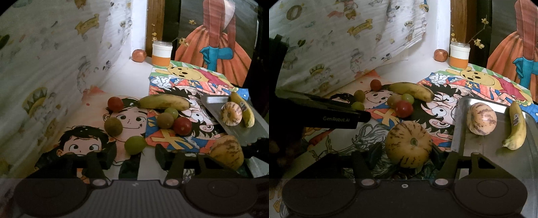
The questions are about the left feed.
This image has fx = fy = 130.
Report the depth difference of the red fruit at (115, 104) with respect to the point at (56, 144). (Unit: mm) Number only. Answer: 69
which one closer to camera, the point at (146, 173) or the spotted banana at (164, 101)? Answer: point at (146, 173)
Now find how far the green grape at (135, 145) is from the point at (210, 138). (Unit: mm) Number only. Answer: 141
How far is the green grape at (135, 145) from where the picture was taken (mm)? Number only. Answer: 155
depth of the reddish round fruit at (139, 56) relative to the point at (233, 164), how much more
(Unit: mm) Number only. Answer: 385
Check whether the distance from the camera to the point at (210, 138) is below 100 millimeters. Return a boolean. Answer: false
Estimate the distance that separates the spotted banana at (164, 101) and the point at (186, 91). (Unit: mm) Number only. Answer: 137
